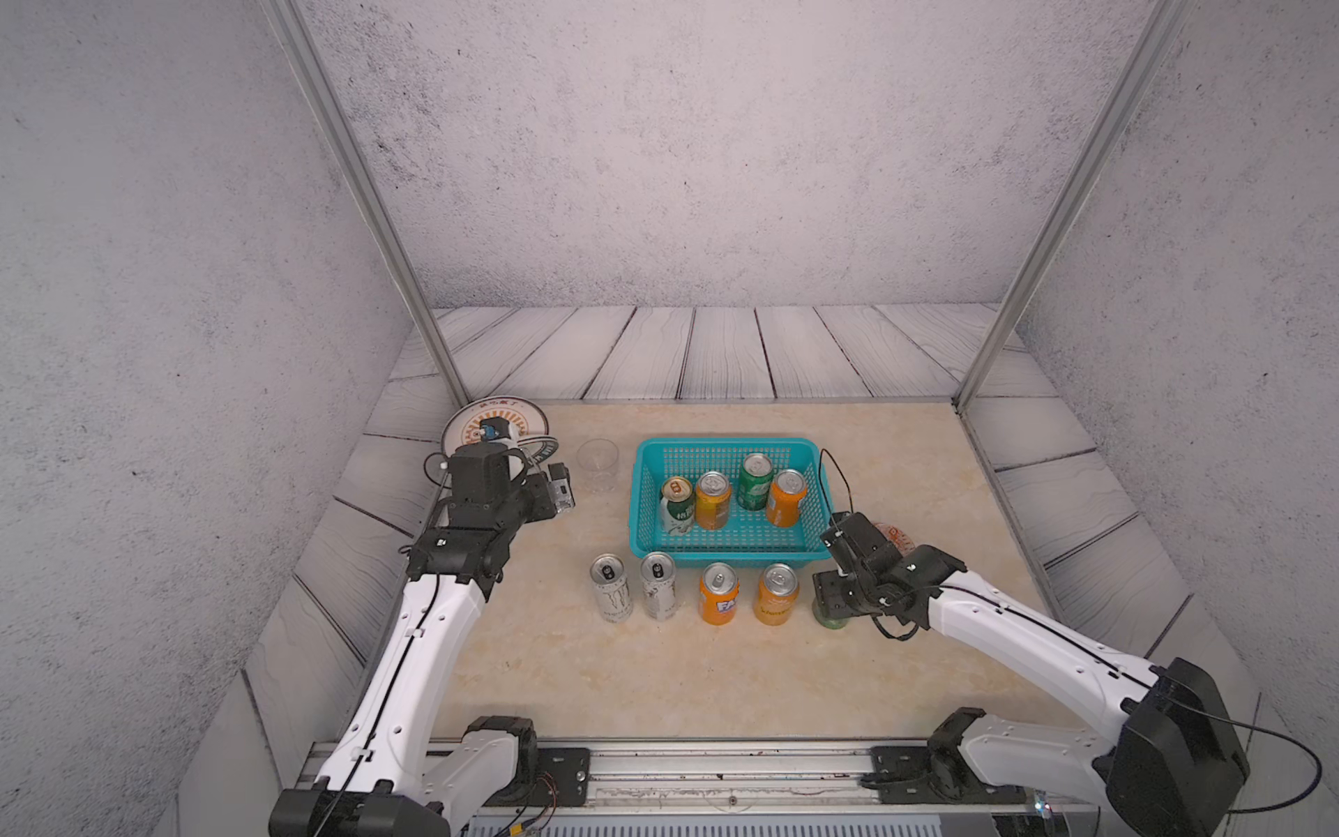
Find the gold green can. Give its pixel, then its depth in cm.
(677, 523), 96.2 cm
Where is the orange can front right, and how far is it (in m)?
(777, 591), 0.822 m
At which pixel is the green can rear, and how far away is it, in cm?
(755, 479), 96.4 cm
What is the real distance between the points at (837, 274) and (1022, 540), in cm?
64.3
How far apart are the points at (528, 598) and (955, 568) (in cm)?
68.4
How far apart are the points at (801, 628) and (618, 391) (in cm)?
66.8
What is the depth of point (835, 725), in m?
0.800
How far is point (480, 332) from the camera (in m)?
1.125
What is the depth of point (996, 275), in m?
1.027
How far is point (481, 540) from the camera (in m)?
0.533
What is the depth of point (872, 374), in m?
1.219
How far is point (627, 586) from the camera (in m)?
0.825
